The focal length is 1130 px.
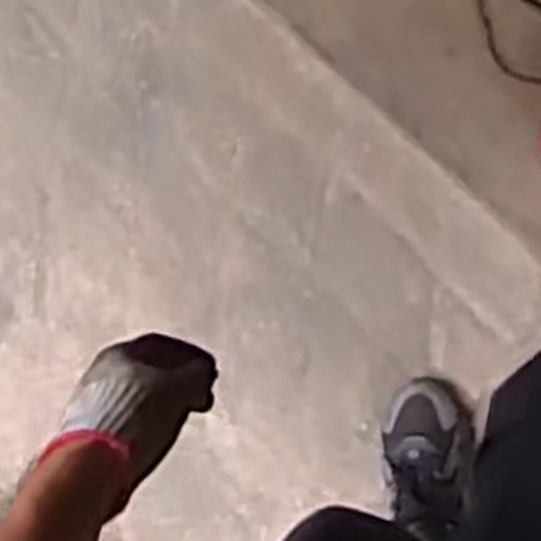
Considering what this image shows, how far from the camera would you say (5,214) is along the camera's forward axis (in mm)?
1604

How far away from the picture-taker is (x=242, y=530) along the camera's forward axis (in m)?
1.611

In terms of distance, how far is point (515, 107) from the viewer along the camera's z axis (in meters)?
1.412

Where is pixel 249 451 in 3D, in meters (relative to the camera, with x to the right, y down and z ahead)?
(-0.028, 0.252, 1.592)

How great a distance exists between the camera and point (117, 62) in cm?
153.4

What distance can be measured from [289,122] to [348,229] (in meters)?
0.160

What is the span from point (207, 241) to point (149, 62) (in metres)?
0.253

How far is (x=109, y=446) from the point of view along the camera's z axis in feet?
2.154

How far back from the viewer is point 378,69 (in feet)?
4.727

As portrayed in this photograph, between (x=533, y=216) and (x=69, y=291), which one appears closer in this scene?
(x=533, y=216)

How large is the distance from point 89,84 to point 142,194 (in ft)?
0.545

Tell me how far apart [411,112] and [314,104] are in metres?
0.127

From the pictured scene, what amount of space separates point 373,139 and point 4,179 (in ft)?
1.720

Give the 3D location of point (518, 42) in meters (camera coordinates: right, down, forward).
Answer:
(0.315, -0.290, 1.409)

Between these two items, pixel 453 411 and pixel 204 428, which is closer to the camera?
pixel 453 411

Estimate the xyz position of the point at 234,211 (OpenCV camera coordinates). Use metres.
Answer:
(-0.047, -0.080, 1.516)

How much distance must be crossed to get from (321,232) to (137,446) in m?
0.834

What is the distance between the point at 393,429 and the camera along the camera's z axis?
4.801 ft

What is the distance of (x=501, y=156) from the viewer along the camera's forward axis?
141.7 cm

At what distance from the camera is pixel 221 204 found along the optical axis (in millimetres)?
1523

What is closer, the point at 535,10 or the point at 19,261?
the point at 535,10
